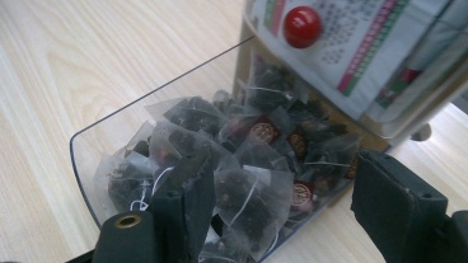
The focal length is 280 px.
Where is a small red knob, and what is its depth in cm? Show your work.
Location: (302, 20)
Edges: (284, 27), (321, 27)
Apparent size = 321 − 284 = 37 px
True size ≈ 1.6 cm
Distance from the camera = focal length × true size / apparent size = 280 × 1.6 / 37 = 12.1 cm
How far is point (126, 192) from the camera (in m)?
0.17
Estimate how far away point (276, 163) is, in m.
0.18
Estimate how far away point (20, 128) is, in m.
0.22
